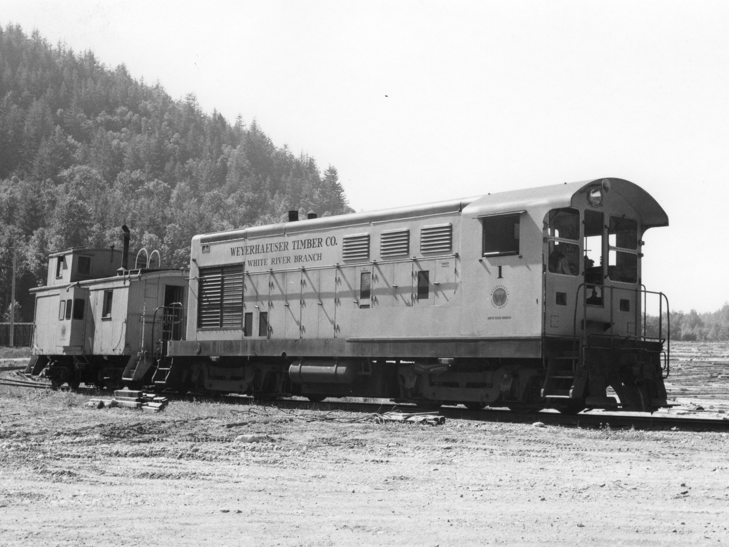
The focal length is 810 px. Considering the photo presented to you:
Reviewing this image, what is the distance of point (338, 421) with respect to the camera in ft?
43.1

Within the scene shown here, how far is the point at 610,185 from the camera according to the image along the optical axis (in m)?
13.9

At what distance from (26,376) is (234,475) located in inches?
969

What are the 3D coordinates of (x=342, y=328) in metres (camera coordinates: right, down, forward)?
(-0.44, 1.11, 16.26)

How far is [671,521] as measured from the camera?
605 centimetres

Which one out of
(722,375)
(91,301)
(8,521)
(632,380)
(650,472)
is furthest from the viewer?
(722,375)

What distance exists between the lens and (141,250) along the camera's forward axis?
77.5 ft

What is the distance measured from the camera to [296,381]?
16.7 meters

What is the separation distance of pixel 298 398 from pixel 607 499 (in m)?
14.3

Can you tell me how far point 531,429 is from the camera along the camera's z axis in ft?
39.4

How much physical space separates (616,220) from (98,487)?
1019 centimetres

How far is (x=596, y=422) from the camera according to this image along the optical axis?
1296cm

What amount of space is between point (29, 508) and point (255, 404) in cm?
1024

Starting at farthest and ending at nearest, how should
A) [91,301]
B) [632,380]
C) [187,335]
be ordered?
[91,301] → [187,335] → [632,380]

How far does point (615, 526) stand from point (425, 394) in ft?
29.2

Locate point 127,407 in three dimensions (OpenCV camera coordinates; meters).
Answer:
(-4.48, 2.52, 15.25)

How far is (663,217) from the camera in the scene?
14.4m

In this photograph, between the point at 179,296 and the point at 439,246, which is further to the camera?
the point at 179,296

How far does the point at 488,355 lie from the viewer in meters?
13.4

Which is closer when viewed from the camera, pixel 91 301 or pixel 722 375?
pixel 91 301

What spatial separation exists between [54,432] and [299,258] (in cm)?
743

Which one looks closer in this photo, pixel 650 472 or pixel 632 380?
pixel 650 472

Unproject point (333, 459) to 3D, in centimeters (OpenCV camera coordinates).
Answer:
(-36, 214, 933)
